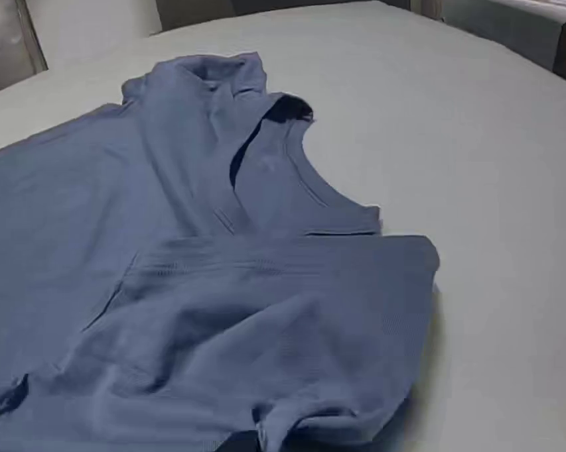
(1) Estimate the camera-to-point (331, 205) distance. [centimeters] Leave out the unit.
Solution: 24.6
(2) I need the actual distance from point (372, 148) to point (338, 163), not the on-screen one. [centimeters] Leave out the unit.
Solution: 3.6
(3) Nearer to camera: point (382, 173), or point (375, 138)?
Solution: point (382, 173)
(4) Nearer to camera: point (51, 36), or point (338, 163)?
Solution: point (338, 163)
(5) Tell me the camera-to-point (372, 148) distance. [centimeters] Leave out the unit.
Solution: 29.8
